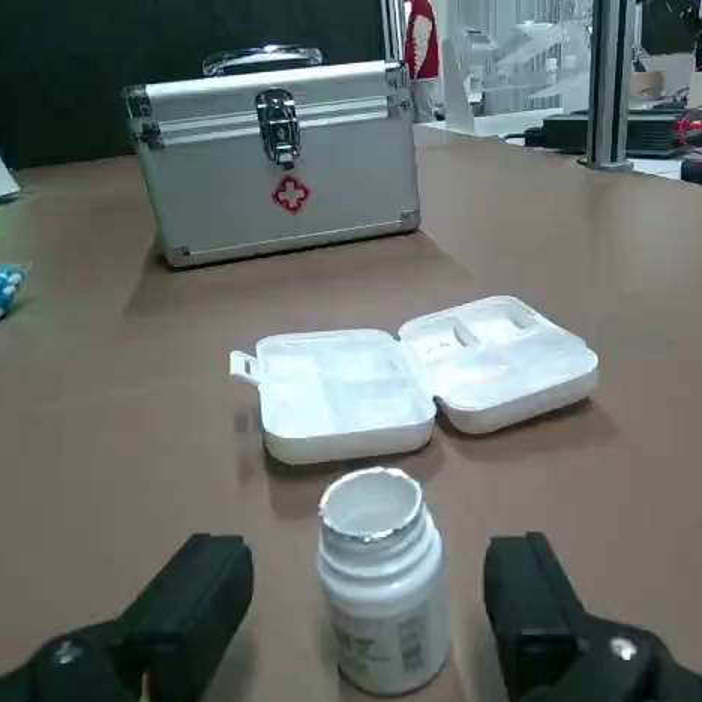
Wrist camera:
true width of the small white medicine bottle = 0.029 m.
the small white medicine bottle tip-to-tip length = 0.061 m.
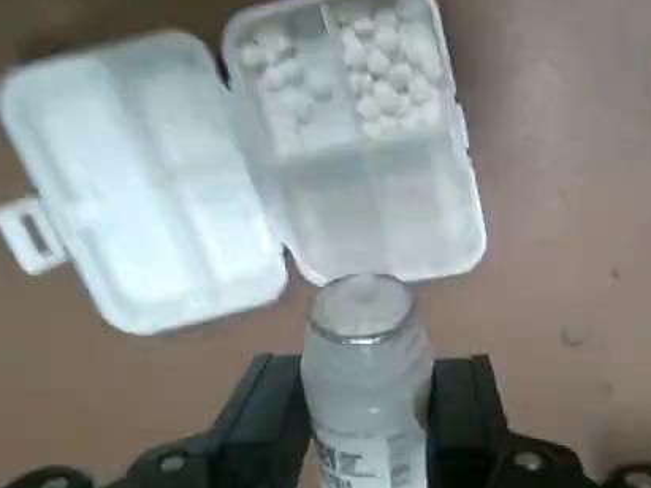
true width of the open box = 0.102 m.
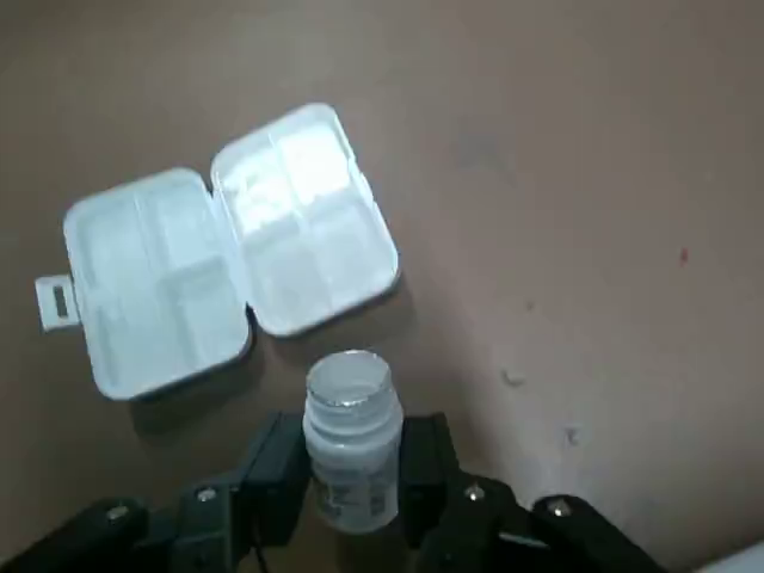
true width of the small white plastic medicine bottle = 0.026 m.
